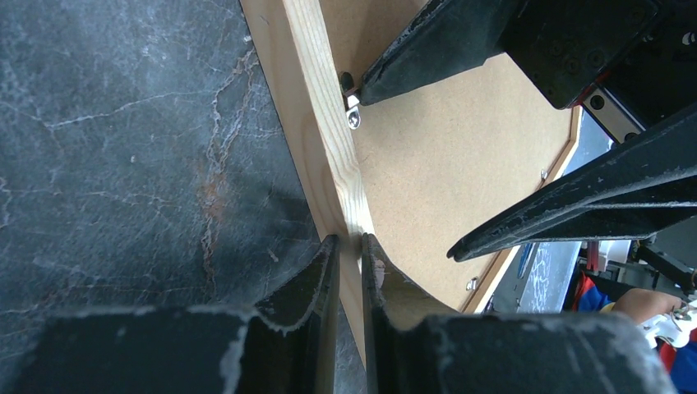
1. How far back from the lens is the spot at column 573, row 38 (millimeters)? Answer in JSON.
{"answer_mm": 135}
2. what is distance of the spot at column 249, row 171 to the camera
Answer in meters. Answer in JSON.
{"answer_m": 0.123}
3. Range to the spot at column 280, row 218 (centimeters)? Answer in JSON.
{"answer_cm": 13.9}
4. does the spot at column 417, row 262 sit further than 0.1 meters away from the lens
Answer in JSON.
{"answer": true}
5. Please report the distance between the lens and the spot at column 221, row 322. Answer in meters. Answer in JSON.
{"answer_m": 0.034}
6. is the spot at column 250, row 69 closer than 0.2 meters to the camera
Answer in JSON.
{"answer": true}
